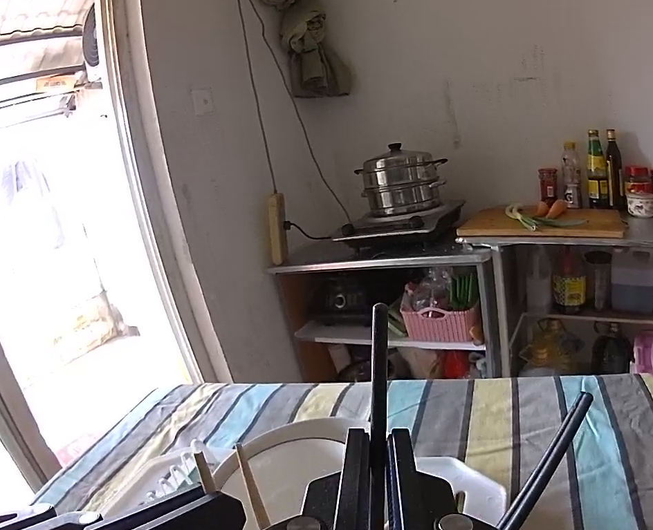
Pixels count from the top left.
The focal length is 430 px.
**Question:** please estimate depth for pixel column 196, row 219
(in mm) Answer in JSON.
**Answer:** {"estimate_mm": 1221}

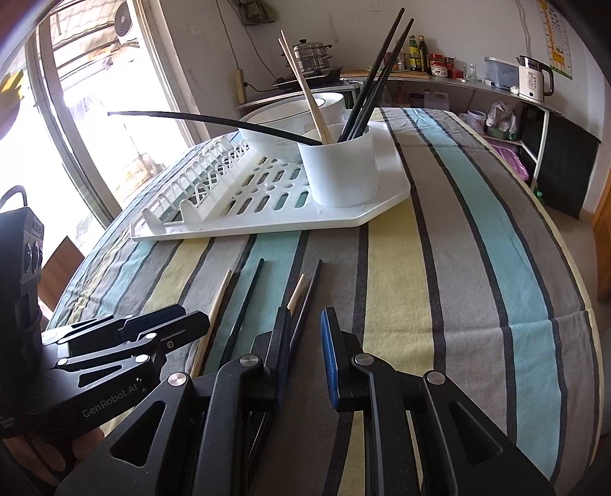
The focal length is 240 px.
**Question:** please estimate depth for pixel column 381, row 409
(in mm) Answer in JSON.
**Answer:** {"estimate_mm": 53}

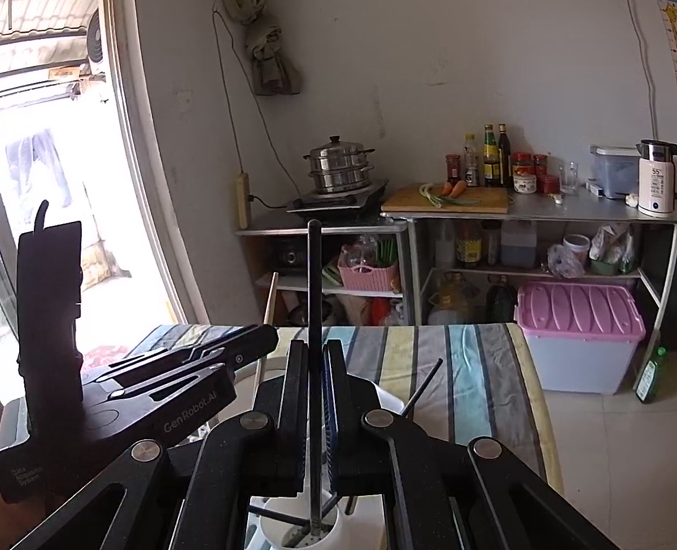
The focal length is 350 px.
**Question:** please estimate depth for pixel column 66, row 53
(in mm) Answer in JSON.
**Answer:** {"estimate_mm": 1780}

